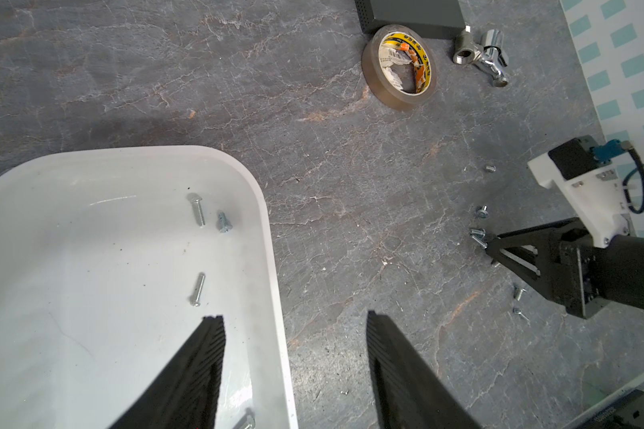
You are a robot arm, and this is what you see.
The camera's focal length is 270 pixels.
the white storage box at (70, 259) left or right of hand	left
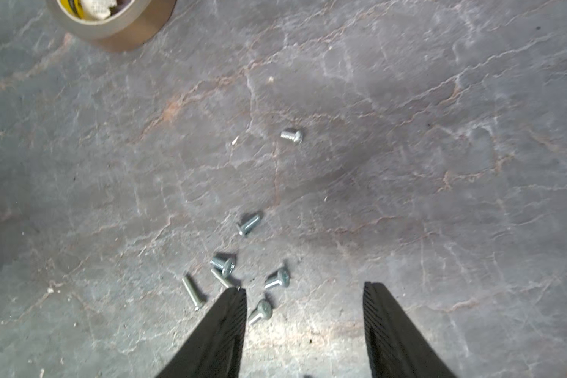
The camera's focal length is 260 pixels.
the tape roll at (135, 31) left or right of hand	left
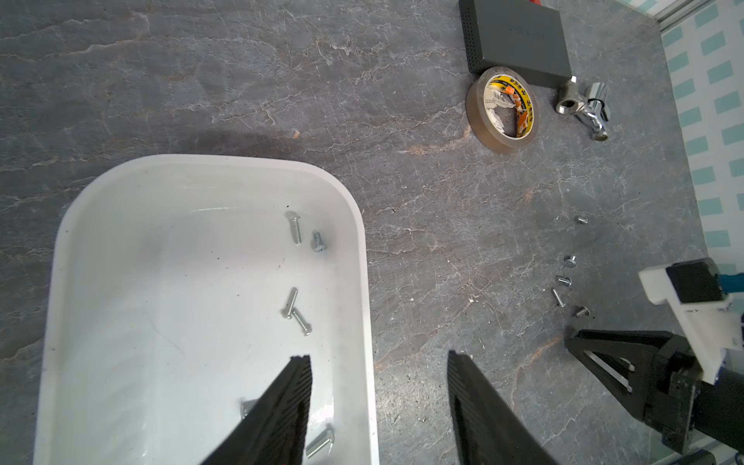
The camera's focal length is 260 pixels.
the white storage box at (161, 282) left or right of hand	left
